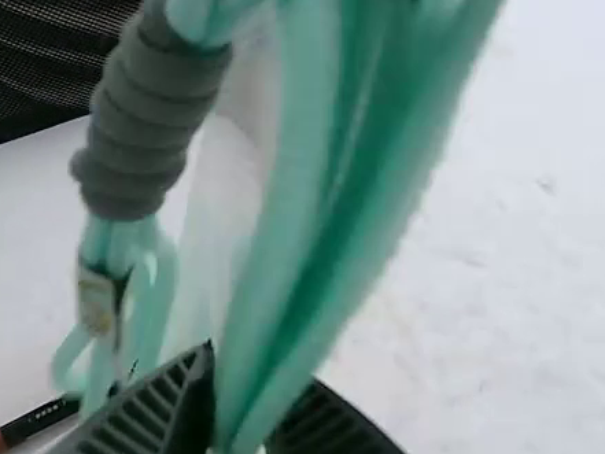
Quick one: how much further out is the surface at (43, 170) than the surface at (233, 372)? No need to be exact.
33 cm
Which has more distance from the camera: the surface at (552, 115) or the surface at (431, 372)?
the surface at (552, 115)
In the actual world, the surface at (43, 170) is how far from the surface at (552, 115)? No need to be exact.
35 cm
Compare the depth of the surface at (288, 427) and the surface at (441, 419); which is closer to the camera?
the surface at (288, 427)
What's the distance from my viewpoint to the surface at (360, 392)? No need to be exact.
27 cm
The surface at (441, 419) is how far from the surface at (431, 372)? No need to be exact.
2 cm
